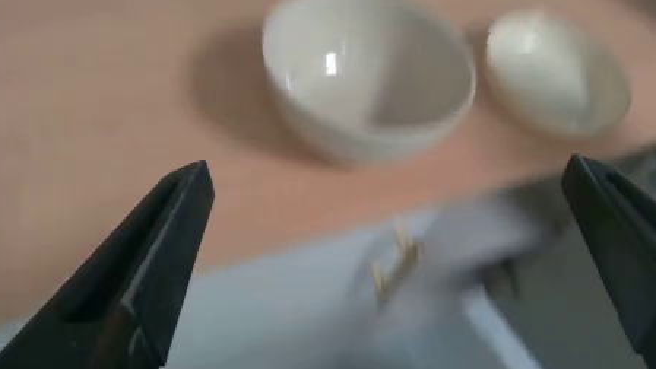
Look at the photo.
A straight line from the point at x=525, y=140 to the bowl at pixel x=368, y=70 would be 12 centimetres long.
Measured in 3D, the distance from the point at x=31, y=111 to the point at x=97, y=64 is 5 centimetres.
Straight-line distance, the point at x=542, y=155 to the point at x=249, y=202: 21 centimetres.
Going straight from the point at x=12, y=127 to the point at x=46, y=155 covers 3 centimetres.
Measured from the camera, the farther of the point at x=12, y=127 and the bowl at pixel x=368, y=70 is the bowl at pixel x=368, y=70.
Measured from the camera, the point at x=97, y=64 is 32 centimetres away.
